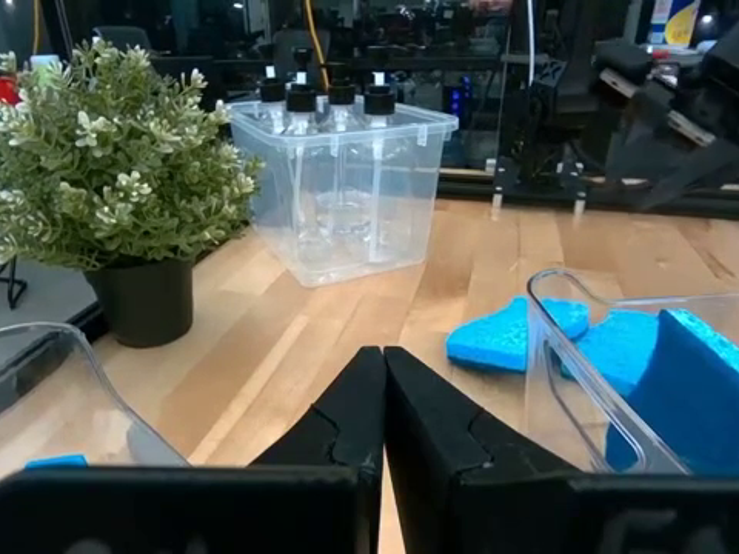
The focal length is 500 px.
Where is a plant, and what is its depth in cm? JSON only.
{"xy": [114, 186], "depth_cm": 30.1}
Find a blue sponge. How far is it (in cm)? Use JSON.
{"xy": [488, 343], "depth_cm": 35.1}
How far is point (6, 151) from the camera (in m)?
0.295
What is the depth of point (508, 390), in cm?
35.2
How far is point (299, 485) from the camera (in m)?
0.034
